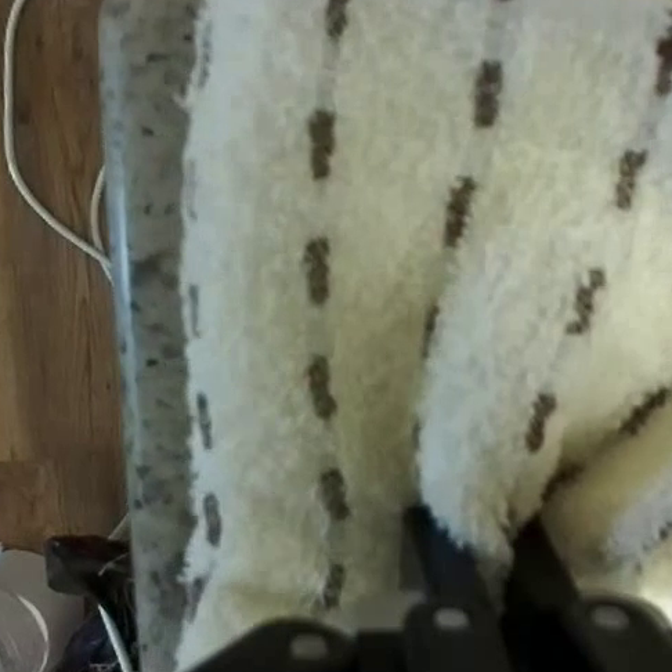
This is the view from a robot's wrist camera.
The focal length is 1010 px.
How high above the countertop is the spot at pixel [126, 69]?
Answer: Its height is 0.0cm.
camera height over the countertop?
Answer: The camera is at 18.1cm.
